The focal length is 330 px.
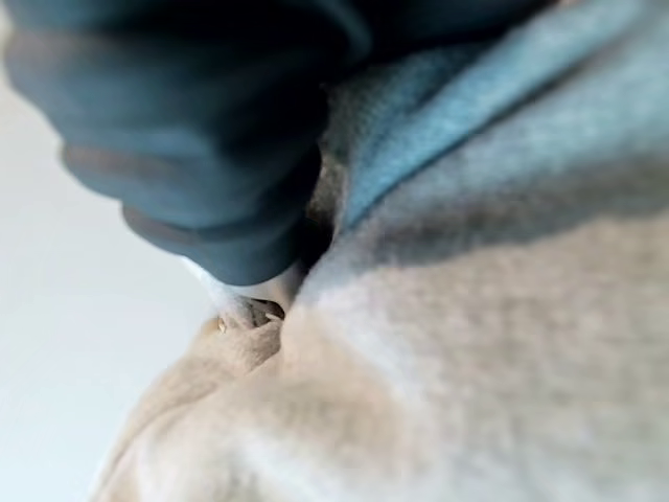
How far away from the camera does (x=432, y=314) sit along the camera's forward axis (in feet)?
0.201

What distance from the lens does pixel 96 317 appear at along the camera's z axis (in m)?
0.579

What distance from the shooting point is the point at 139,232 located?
7.9 centimetres

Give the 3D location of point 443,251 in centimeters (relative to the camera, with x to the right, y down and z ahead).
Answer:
(2.3, -0.3, 6.2)

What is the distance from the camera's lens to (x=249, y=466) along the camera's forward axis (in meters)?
0.072

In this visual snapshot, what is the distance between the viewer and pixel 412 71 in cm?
6.4

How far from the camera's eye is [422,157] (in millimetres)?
67

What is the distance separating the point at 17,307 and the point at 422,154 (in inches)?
27.27

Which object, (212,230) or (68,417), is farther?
(68,417)

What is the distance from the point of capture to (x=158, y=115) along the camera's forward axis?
0.051 metres

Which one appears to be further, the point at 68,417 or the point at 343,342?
the point at 68,417

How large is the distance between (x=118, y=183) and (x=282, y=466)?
2.58 inches

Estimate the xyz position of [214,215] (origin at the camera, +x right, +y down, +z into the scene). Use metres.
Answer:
(-0.022, -0.010, 0.068)

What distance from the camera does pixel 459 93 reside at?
0.060 metres

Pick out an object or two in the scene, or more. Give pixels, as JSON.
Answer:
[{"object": "grey cushion", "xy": [470, 356]}]

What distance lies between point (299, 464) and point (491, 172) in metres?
0.067
